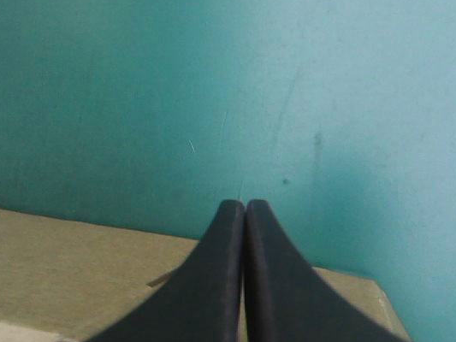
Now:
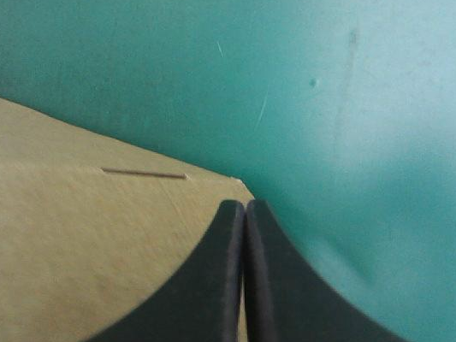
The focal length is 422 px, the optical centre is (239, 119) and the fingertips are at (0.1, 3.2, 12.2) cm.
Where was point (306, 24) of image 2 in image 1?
[274, 127]
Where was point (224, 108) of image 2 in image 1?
[202, 204]
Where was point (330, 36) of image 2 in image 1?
[297, 138]
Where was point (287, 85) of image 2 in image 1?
[262, 183]
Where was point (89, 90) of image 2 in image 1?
[52, 186]
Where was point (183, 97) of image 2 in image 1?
[158, 194]
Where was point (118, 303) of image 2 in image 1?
out of view
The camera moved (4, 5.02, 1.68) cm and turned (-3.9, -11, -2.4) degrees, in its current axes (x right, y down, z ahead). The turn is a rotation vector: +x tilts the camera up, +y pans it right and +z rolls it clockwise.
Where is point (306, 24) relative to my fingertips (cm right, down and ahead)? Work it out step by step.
Match in image 1: (274, 127)
Lens distortion: small
Corrected for the turn = (274, 127) rotated by (3.9, 11, 2.4) degrees = (358, 101)
Parallax in y = 101 - 24 = 77 px
Pixels from centre = 101 - 119 = -18 px
Depth = (focal length * move down - pixels from centre * move ahead) / parallax = (422 * 5.02 - (-18) * 1.68) / 77 = (2118.44 - (-30.24)) / 77 = 2148.68 / 77 = 27.9 cm
Right of the camera = (x - centre x) * depth / focal length = (306 - 239) * 27.9 / 422 = 4.4 cm
Down from the camera = (y - centre y) * depth / focal length = (24 - 119) * 27.9 / 422 = -6.3 cm
From the fingertips = (right, down, depth) - fingertips = (4.4, -6.3, 27.9) - (0.1, 3.2, 12.2) = (4.3, -9.5, 15.7) cm
Between the fingers? no
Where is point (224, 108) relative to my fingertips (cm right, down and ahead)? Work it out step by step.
Match in image 1: (202, 204)
Lens distortion: small
Corrected for the turn = (202, 204) rotated by (3.9, 11, 2.4) degrees = (280, 175)
Parallax in y = 175 - 108 = 67 px
Pixels from centre = 175 - 119 = 56 px
Depth = (focal length * move down - pixels from centre * move ahead) / parallax = (422 * 5.02 - 56 * 1.68) / 67 = (2118.44 - 94.08) / 67 = 2024.36 / 67 = 30.2 cm
Right of the camera = (x - centre x) * depth / focal length = (224 - 239) * 30.2 / 422 = -1.1 cm
Down from the camera = (y - centre y) * depth / focal length = (108 - 119) * 30.2 / 422 = -0.8 cm
From the fingertips = (right, down, depth) - fingertips = (-1.1, -0.8, 30.2) - (0.1, 3.2, 12.2) = (-1.2, -4.0, 18.0) cm
Between the fingers? no
